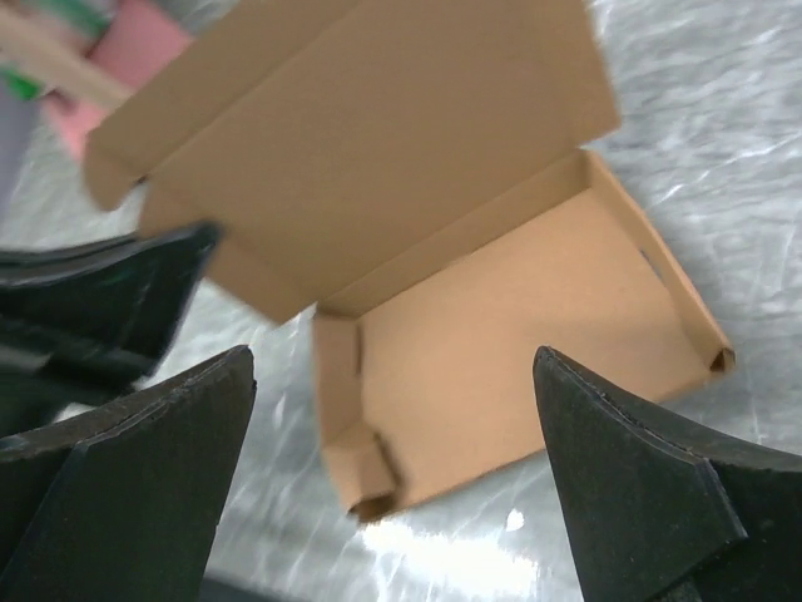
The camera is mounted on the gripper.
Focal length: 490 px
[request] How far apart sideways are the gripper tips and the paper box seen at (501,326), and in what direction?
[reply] 2.4 in to the right
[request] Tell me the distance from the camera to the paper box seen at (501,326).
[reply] 11.8 in
